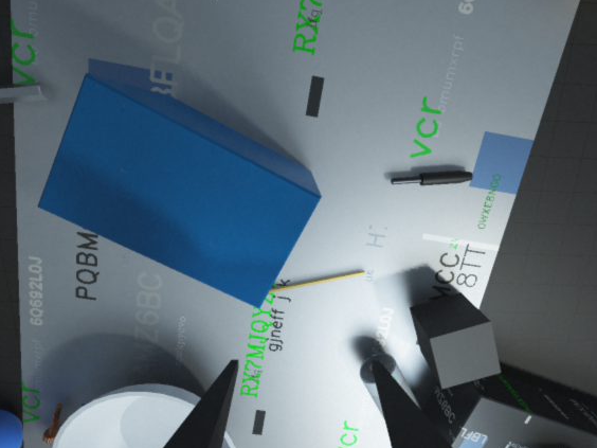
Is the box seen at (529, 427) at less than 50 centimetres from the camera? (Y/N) Y
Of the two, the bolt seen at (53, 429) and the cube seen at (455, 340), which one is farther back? The farther one is the bolt.
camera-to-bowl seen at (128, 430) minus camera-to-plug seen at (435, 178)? It's 5 centimetres deeper.
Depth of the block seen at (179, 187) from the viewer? Depth: 12 centimetres.
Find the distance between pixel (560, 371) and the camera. It's about 25 centimetres away.
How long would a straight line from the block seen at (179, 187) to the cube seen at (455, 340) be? I'd say 17 centimetres.
